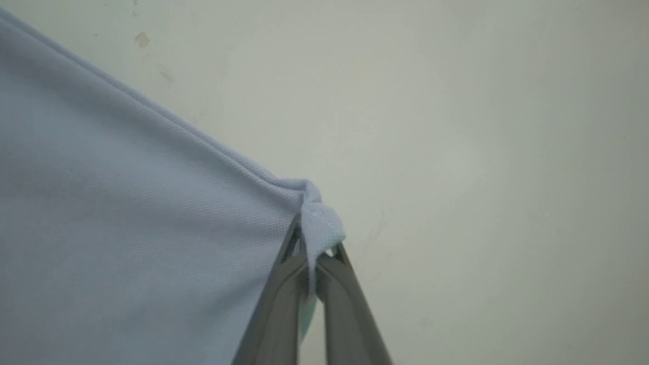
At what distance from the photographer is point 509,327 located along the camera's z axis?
0.308m

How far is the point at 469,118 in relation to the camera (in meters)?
0.252

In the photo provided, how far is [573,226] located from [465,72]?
0.674ft

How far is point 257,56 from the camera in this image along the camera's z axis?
0.224 meters

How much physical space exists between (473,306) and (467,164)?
146 mm

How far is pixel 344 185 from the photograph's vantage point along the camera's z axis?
231mm

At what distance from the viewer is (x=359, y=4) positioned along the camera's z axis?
234mm

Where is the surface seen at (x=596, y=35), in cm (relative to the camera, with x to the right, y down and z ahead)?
(26.7, -14.4, 26.3)

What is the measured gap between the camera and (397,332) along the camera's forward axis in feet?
0.892

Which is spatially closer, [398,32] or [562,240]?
[398,32]

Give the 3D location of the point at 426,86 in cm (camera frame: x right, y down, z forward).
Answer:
(8.9, -8.5, 24.4)

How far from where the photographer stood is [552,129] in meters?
0.265

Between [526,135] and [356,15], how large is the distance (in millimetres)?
193

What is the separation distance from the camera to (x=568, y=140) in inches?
10.54

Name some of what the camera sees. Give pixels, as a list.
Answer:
- garment (99, 209)

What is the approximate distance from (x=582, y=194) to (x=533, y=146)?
0.079 m

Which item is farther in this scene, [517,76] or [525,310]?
[525,310]

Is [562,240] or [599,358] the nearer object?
[562,240]
